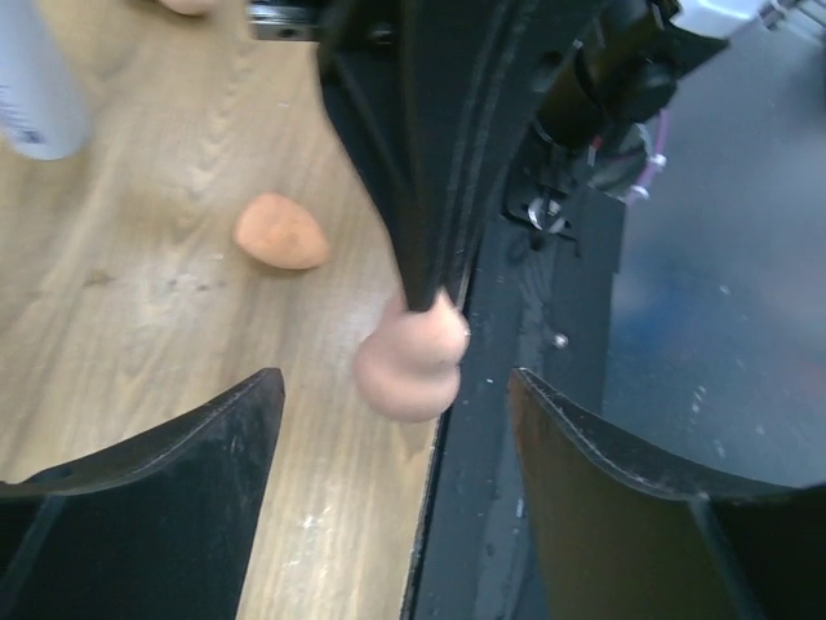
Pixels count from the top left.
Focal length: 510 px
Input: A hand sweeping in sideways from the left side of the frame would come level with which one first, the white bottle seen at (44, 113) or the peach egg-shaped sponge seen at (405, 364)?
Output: the white bottle
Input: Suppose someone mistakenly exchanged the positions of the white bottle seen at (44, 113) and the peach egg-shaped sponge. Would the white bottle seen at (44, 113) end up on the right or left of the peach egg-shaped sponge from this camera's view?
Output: right
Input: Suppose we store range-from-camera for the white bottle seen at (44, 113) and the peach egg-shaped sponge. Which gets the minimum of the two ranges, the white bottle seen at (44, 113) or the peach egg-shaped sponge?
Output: the peach egg-shaped sponge
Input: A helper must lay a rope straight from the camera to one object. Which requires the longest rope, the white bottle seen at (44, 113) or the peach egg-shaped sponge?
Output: the white bottle
